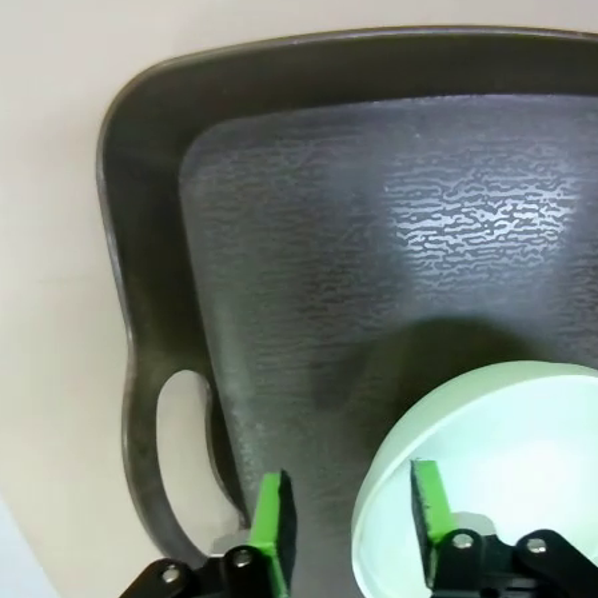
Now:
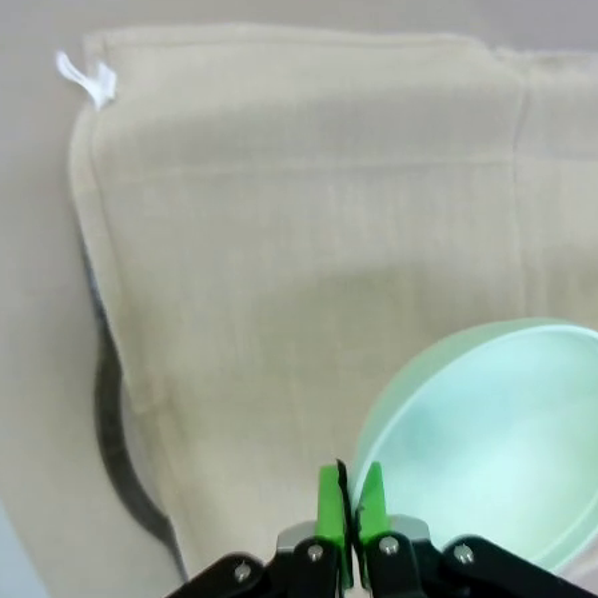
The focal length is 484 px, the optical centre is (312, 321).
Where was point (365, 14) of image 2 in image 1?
out of view
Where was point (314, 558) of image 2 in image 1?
on the gripper
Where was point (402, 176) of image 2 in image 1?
[545, 162]
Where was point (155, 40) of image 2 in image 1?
out of view
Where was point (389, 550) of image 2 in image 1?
on the gripper
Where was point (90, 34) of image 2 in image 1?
out of view
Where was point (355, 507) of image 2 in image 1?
on the gripper
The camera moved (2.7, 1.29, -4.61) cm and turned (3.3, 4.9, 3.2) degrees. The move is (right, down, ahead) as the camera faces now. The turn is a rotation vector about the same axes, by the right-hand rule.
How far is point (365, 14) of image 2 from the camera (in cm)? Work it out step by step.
In image 1: out of view, so can't triangulate
Depth ~ 19.9 cm
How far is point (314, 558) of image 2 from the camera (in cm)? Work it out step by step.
In image 1: it moves with the camera, so can't triangulate
Depth ~ 9.7 cm
